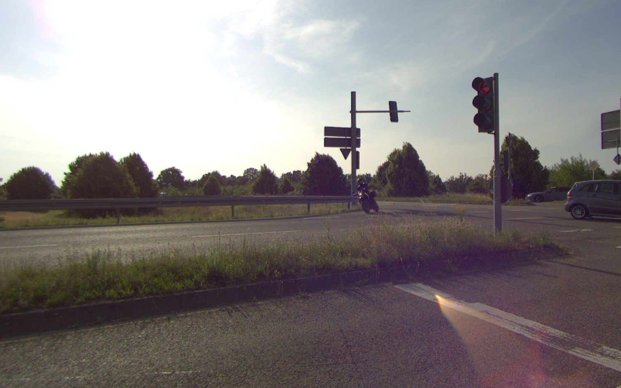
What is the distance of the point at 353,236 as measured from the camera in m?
7.65

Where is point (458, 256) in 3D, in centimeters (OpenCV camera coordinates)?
(262, 106, 712)

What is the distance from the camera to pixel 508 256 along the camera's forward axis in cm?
758

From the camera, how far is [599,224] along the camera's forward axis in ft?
43.2

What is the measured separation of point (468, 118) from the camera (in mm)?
8525

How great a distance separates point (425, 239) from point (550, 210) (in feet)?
49.6

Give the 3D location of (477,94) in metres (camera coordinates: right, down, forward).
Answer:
(3.59, -2.04, 8.53)

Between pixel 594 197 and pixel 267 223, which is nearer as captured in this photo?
pixel 267 223

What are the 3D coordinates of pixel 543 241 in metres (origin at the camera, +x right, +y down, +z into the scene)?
(4.94, 0.98, 8.41)

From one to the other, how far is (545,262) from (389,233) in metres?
2.89

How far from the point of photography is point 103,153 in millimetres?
40738

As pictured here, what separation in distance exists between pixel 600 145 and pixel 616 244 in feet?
85.9

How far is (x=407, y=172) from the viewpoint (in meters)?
54.8

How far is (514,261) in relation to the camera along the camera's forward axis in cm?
735

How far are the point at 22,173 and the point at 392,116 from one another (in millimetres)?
71825

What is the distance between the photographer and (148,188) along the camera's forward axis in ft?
191

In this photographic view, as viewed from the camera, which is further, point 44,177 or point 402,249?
point 44,177

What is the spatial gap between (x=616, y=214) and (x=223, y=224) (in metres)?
15.5

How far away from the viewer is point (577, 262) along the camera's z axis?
7.19m

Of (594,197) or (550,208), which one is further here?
(550,208)

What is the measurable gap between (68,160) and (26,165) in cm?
1460

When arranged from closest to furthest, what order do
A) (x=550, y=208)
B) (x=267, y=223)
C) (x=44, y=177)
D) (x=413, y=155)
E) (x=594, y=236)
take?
1. (x=594, y=236)
2. (x=267, y=223)
3. (x=550, y=208)
4. (x=413, y=155)
5. (x=44, y=177)

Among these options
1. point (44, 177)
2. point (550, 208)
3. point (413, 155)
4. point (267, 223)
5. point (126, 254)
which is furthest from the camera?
point (44, 177)
